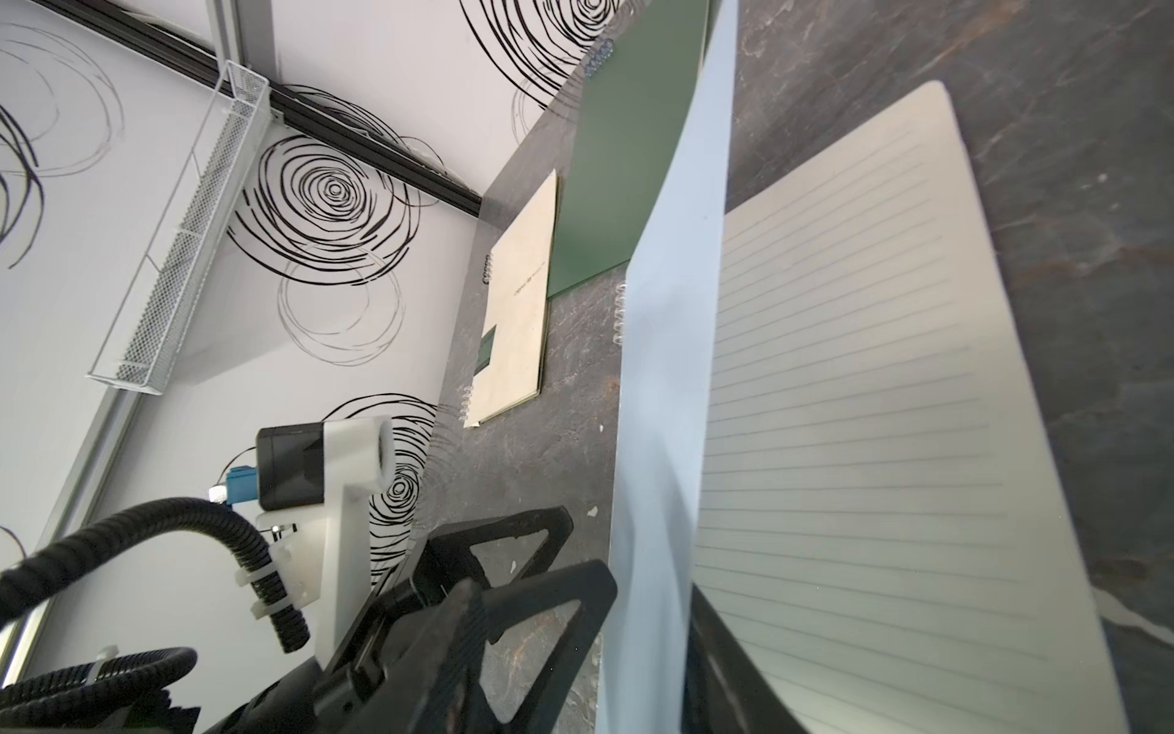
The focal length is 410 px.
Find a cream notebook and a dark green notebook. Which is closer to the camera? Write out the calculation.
Cream notebook: at (507, 370), depth: about 45.6 cm
Dark green notebook: at (638, 95), depth: about 37.5 cm
Comparison: 37.5 < 45.6
Answer: dark green notebook
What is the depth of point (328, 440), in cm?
16.2
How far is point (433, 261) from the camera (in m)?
0.812
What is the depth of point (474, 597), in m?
0.088
